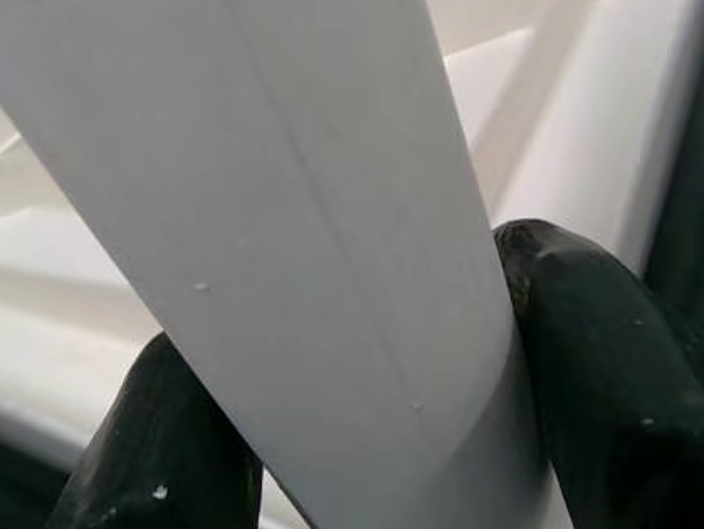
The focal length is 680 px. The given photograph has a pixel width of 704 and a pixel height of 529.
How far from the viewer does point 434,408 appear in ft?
0.215

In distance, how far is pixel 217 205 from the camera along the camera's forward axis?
0.055m

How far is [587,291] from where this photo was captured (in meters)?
0.068

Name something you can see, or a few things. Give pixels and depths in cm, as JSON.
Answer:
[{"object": "leg", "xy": [283, 178], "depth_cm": 5.5}]

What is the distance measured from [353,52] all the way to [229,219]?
1.7 cm

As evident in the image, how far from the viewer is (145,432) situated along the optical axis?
0.201 feet

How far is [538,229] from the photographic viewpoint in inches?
3.25

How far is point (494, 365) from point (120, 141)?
4.1 centimetres

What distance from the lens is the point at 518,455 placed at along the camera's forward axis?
74mm

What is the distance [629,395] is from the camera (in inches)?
2.34

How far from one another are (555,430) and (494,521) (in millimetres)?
15

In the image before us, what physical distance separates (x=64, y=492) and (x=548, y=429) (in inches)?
1.86

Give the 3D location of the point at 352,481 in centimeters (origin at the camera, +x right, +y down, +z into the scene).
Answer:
(0.0, 2.2, 6.9)

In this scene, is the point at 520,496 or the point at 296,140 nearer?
the point at 296,140

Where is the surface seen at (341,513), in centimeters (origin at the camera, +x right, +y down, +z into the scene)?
(-0.1, 2.6, 7.2)

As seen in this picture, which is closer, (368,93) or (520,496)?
(368,93)

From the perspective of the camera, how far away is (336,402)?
63 mm
